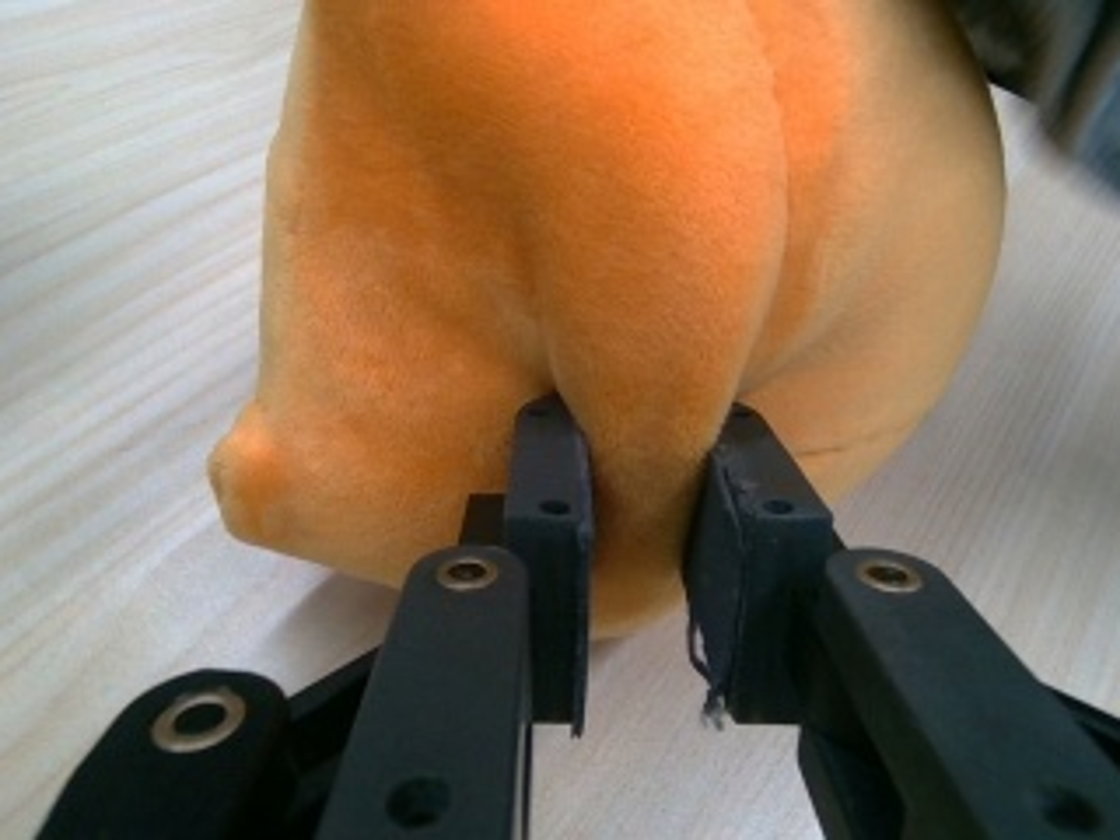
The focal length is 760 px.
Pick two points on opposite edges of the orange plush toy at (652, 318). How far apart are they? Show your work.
Actual size ≈ 10.4 cm
Endpoints: (264, 318), (974, 318)
Size in the image = 974 - 264 = 710 px
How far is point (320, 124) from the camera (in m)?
0.088
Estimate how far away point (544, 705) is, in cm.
8.0
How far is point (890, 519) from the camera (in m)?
0.178
